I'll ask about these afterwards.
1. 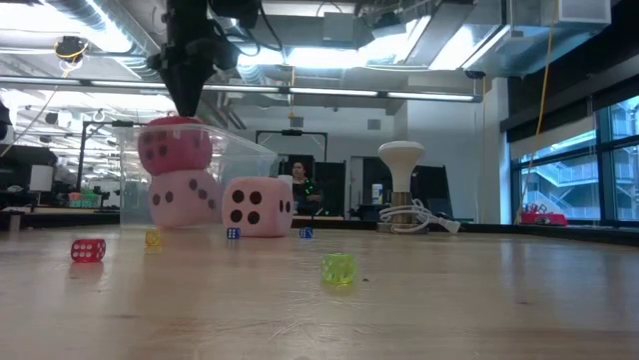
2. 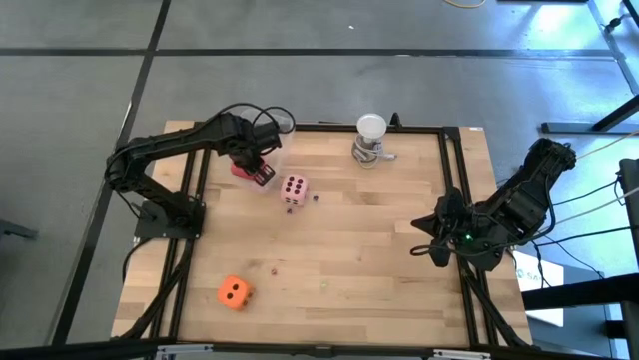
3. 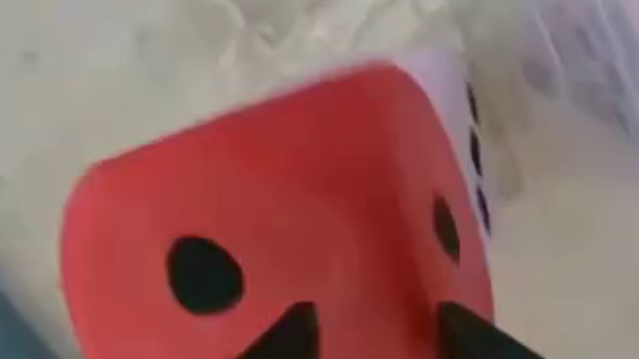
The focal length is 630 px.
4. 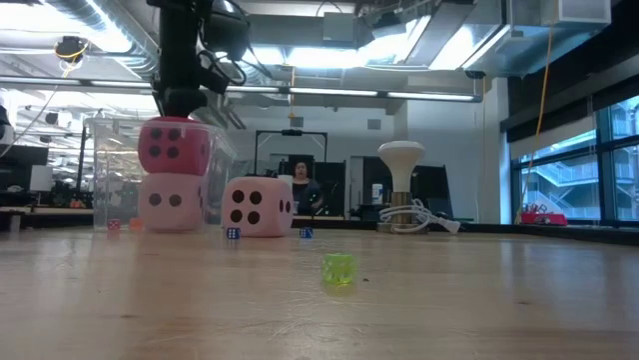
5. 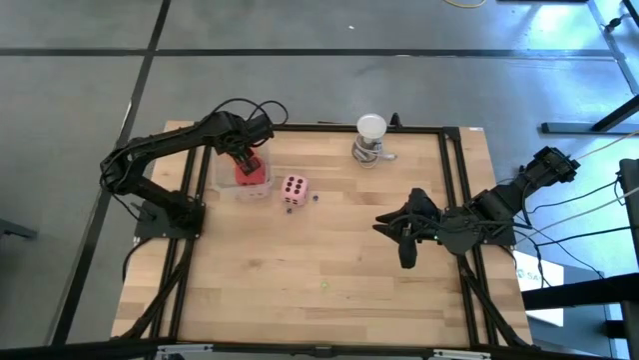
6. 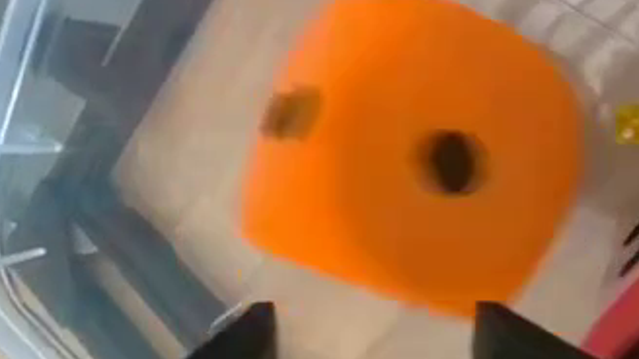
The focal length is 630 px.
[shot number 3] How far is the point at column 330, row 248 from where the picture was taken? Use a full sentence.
Relative to the camera, the point at column 330, row 248 sits at a depth of 11.0 cm.
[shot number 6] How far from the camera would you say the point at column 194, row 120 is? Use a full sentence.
Seen from the camera, the point at column 194, row 120 lies at a depth of 30.9 cm.
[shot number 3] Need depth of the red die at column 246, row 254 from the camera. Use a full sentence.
Measured from the camera, the red die at column 246, row 254 is 11.3 cm away.
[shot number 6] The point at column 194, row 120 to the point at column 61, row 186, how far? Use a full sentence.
The segment joining the point at column 194, row 120 and the point at column 61, row 186 has a length of 8.7 cm.
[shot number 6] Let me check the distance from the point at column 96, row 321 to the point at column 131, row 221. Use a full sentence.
The straight-line distance between the point at column 96, row 321 and the point at column 131, row 221 is 6.2 cm.
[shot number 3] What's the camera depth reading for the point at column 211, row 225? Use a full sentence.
The point at column 211, row 225 lies at roughly 11.4 cm from the camera.
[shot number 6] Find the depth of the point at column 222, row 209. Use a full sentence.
In camera coordinates, the point at column 222, row 209 has a depth of 30.9 cm.
